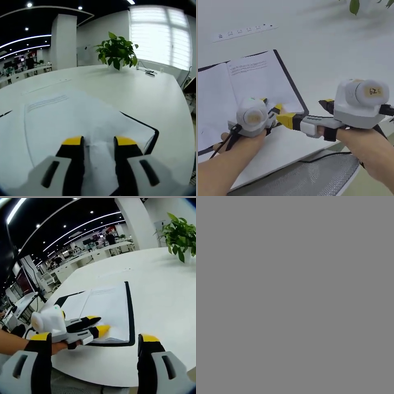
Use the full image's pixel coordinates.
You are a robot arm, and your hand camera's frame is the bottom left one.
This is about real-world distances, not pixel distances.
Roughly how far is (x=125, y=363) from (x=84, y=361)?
0.357ft

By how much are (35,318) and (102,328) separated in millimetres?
167

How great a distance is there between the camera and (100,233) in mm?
4155

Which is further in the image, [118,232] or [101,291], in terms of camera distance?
[118,232]

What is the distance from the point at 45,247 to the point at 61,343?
21.101ft

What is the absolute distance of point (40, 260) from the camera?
4.79m

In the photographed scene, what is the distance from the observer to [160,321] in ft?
0.63

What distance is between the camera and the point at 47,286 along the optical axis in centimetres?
311.4

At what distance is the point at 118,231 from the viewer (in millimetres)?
5162

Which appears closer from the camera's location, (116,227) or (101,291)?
(101,291)

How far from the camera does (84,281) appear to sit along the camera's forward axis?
2.141ft

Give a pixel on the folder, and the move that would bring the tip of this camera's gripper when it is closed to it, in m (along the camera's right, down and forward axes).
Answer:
(112, 304), offset (0.057, -0.032, 0.193)

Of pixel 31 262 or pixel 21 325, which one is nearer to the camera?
pixel 21 325

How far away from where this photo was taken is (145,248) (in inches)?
82.91

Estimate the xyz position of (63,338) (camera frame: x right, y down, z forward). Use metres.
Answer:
(-0.076, 0.093, 0.162)

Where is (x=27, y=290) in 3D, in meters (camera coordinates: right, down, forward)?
(-0.599, -0.048, 0.555)

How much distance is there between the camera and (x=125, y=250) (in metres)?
4.31

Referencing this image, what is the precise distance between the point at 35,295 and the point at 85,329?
1.737 feet
